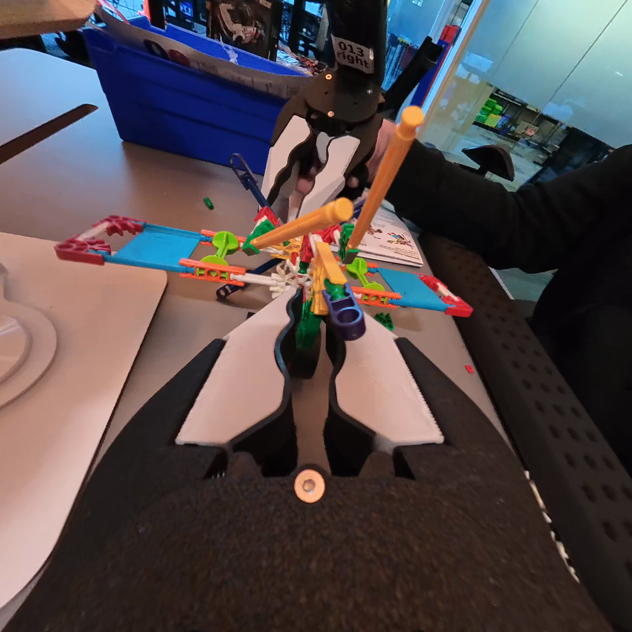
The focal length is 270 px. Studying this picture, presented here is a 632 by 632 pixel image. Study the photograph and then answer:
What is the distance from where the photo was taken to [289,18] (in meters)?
2.250

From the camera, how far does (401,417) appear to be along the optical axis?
0.224 ft

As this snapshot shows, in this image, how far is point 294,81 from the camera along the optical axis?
30.5cm

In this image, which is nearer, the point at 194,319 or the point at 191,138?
the point at 194,319

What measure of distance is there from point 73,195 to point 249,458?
34.7 centimetres

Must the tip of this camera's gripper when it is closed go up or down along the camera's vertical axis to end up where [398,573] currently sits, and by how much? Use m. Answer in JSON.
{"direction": "down", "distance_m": 0.055}

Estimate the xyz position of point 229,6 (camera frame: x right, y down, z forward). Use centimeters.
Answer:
(-41.6, -148.5, 127.2)

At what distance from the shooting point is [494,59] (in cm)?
273.1

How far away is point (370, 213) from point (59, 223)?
28.9cm

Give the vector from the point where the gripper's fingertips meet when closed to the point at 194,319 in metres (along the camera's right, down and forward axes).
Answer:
(-0.101, 0.018, 0.069)

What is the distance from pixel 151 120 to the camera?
1.115 ft

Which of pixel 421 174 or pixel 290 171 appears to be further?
pixel 421 174

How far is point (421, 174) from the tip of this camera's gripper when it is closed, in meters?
0.303

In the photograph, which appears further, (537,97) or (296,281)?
(537,97)

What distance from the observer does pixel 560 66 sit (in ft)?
7.304

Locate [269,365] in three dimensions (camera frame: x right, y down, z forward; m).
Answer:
(-0.015, 0.016, 0.084)

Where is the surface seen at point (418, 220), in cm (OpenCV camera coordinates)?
(15.7, -14.5, 40.4)

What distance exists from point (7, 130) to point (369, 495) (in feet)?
1.654

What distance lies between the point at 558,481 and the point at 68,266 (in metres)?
0.419

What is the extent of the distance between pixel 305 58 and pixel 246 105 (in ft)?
7.263

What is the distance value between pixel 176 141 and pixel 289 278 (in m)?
0.340

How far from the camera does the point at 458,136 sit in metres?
3.787

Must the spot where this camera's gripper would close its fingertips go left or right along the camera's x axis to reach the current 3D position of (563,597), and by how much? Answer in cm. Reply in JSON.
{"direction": "right", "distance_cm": 3.8}

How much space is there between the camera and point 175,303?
0.225 meters

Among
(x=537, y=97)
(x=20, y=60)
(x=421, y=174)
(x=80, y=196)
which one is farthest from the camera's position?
(x=537, y=97)

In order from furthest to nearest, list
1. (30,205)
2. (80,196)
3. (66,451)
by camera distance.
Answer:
(80,196) → (30,205) → (66,451)

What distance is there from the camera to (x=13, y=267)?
0.654ft
